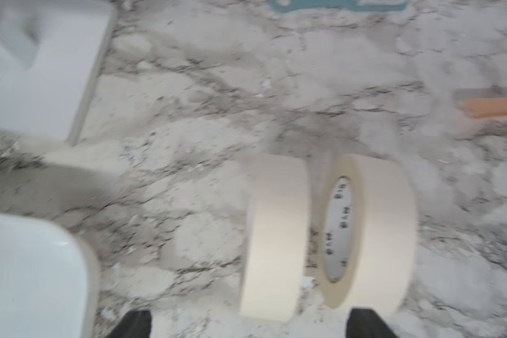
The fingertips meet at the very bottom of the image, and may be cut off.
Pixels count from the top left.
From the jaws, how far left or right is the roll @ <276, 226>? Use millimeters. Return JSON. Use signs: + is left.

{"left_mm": -18}

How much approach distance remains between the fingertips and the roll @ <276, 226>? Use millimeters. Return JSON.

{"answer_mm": 107}

